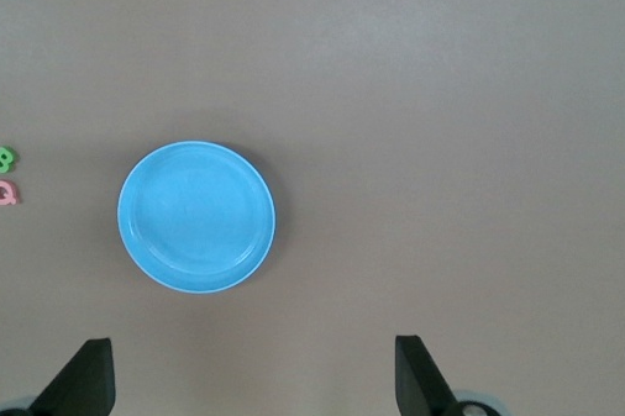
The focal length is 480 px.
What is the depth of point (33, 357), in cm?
67.3
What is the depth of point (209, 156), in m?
0.598
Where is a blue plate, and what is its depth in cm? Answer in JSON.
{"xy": [195, 216], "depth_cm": 61.8}
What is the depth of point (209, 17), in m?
0.575
